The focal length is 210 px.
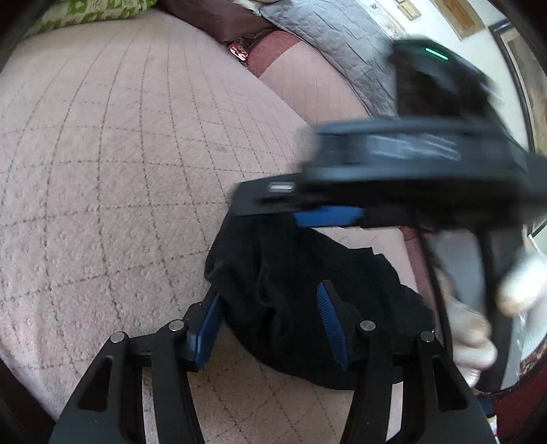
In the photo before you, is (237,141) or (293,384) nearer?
(293,384)

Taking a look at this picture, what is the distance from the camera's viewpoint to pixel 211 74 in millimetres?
278

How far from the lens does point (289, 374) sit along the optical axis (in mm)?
129

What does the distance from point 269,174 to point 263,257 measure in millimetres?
134

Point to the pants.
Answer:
(307,301)

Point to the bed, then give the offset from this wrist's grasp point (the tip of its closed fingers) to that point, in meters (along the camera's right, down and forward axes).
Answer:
(119, 170), offset (-0.103, -0.075, -0.018)

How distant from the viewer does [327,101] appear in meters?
0.539

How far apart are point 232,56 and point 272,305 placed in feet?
2.002

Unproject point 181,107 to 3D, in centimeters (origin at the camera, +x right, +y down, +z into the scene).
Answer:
(-9.8, -13.3, 18.6)

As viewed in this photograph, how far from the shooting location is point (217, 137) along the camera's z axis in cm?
20.6

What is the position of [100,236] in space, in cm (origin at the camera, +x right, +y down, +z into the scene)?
(-9.5, 0.3, 8.9)

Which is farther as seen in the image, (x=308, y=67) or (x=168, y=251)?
(x=308, y=67)

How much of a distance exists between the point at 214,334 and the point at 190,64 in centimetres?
37.6

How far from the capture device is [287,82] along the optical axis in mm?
511

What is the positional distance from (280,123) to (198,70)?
18.3 centimetres

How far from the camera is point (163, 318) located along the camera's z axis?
0.316 feet

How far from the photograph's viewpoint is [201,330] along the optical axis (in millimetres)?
73

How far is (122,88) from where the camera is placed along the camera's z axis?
5.35 inches

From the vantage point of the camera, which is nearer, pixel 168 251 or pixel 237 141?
pixel 168 251
